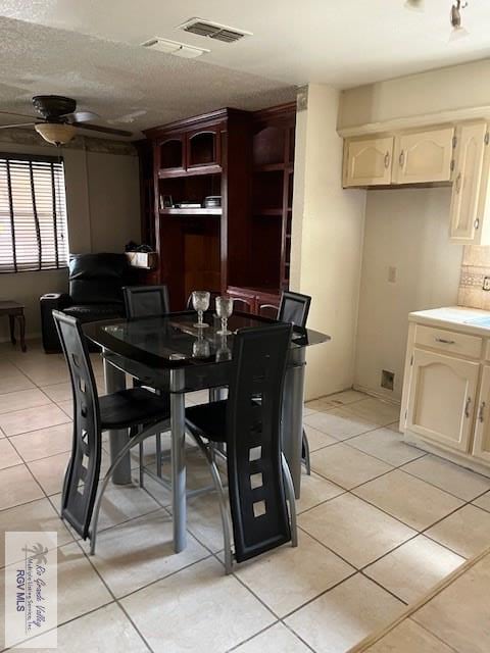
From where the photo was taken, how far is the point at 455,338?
2881 mm

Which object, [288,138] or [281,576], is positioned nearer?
[281,576]

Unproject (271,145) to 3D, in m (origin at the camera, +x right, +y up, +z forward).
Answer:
(0.23, 1.60, 4.29)

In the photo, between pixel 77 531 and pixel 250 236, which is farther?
pixel 250 236

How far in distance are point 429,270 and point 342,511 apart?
1911 mm

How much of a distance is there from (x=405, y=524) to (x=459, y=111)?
236 cm

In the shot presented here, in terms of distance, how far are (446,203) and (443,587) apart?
2468mm

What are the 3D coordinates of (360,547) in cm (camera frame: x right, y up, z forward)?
(53, -102, 223)

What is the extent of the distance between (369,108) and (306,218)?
2.82 ft

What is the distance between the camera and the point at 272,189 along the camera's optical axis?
445 cm

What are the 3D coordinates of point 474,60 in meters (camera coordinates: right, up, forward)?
(1.32, 1.53, 2.80)

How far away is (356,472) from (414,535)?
60 centimetres

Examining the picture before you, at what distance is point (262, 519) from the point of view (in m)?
2.12

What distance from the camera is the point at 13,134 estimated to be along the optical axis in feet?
17.2

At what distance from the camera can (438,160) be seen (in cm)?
304

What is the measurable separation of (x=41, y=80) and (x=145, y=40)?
1.17m

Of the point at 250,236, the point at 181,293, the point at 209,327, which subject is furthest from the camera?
the point at 181,293

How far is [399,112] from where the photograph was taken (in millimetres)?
3205

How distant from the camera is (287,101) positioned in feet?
12.3

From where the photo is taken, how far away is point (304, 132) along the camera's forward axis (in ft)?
11.3

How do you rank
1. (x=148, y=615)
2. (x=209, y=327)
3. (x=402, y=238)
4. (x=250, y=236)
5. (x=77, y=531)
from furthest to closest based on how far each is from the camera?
1. (x=250, y=236)
2. (x=402, y=238)
3. (x=209, y=327)
4. (x=77, y=531)
5. (x=148, y=615)

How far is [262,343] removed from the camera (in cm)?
190

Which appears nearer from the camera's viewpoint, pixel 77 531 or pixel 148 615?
pixel 148 615
